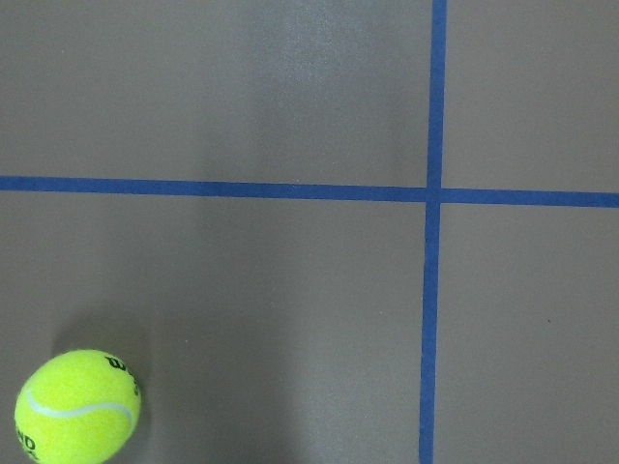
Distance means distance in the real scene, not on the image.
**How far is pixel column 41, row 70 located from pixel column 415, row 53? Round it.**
26cm

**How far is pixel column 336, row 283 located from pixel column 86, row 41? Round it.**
24cm

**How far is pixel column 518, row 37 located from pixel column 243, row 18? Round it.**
19cm

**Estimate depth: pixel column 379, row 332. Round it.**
31cm

